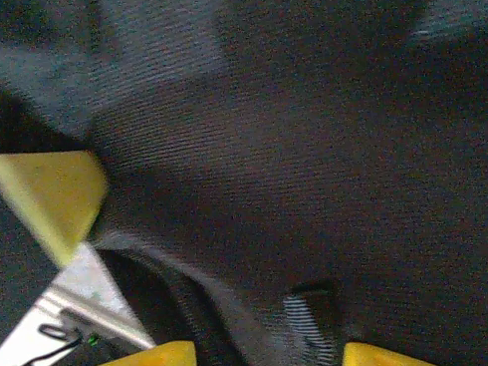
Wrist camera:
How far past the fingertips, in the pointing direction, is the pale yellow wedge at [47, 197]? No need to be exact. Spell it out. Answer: Thirty-one millimetres.
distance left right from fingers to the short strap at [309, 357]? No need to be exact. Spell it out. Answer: Nine millimetres right.
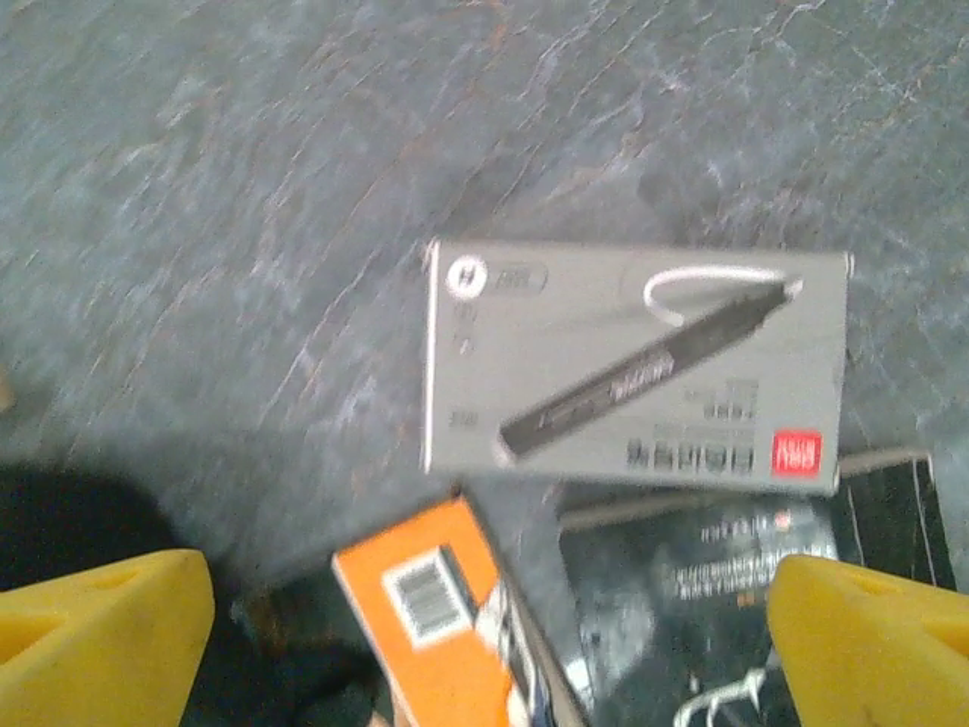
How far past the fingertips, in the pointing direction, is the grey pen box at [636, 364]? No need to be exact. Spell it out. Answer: One hundred twenty millimetres.
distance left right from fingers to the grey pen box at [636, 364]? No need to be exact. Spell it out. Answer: Fifty-one millimetres right.
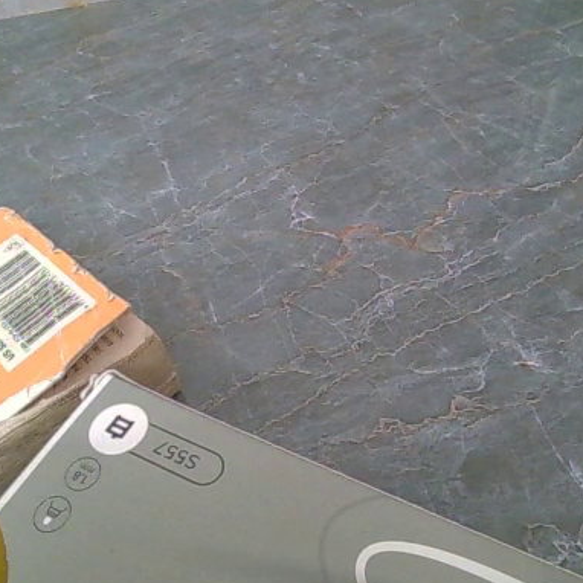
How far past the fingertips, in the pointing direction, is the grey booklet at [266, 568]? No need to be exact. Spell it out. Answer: Sixteen millimetres.
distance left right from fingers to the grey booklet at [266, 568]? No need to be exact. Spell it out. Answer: Eight millimetres left.
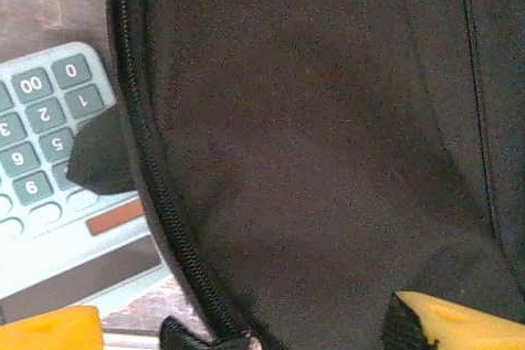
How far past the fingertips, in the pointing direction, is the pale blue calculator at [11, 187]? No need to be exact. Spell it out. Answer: One hundred thirty-two millimetres.
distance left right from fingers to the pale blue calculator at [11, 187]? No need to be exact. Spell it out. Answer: One hundred twenty-six millimetres left.
